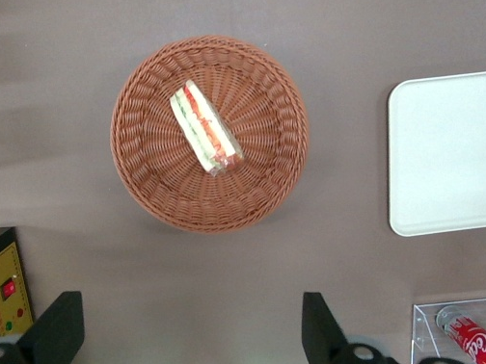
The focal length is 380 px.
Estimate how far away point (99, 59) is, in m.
0.574
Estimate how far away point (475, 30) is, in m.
0.580
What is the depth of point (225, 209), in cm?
61.0
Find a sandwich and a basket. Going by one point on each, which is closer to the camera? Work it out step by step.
Sandwich: pixel (206, 128), depth ≈ 50.7 cm
Basket: pixel (145, 174), depth ≈ 59.3 cm
Comparison: 50.7 < 59.3
Closer: sandwich
